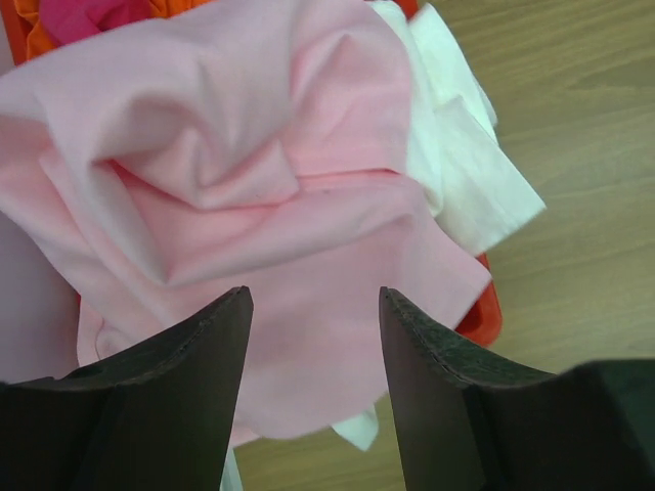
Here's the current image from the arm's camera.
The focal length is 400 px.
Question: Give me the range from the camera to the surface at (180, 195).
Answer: 178 millimetres

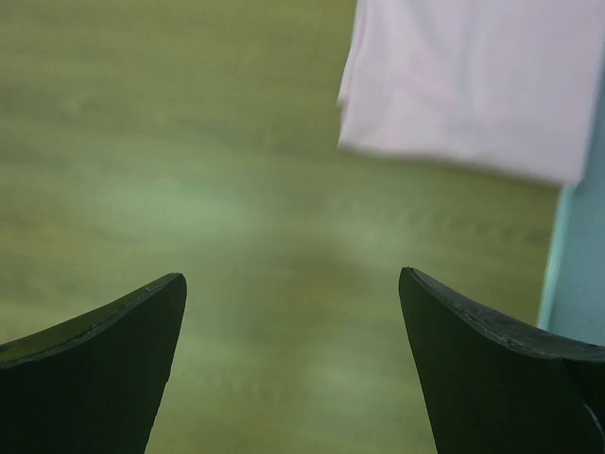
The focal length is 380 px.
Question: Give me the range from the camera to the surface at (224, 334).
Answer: 411 millimetres

